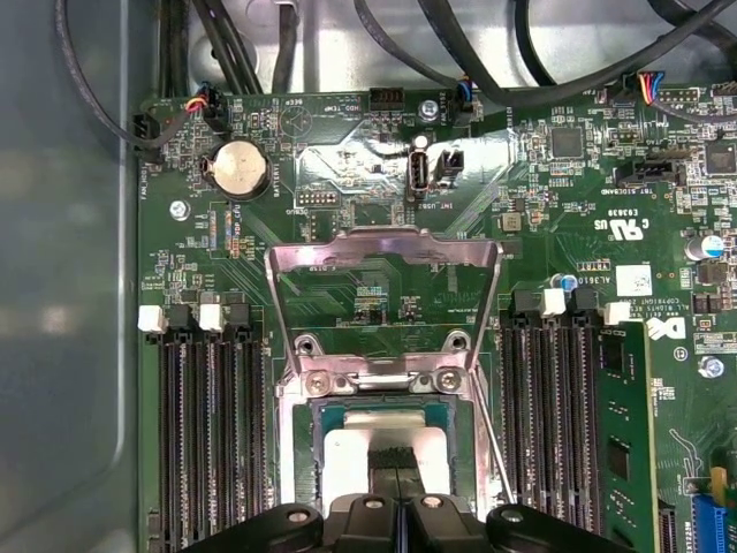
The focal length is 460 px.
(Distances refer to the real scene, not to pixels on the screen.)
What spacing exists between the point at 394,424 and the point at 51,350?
0.108 meters

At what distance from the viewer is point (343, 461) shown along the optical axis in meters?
0.157

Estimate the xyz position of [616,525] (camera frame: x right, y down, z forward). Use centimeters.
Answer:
(8.3, 8.1, 15.0)

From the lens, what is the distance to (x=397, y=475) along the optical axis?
0.440 feet

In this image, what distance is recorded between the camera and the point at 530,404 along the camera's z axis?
163mm

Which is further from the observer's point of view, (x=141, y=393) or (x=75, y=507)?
(x=141, y=393)

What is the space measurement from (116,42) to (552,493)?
8.86 inches

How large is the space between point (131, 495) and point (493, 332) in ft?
0.472

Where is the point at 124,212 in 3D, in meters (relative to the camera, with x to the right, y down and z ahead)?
(-0.088, -0.025, 0.165)

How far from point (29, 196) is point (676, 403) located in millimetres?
219

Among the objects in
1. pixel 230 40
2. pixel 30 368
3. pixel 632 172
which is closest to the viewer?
pixel 30 368

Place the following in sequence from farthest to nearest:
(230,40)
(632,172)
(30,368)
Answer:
(230,40) > (632,172) > (30,368)

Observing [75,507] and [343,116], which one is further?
[343,116]

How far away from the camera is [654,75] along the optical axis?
0.155 metres

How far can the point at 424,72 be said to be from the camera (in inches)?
5.31

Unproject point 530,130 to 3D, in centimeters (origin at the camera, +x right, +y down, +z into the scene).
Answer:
(6.2, -5.7, 17.2)

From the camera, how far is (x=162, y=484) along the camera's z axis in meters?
0.164

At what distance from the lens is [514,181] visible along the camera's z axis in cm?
17.1

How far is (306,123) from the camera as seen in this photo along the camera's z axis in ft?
0.567

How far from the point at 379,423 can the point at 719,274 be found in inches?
5.30

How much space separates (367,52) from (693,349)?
0.171 metres

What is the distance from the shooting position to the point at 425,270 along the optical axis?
169mm

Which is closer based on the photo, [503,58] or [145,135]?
[145,135]
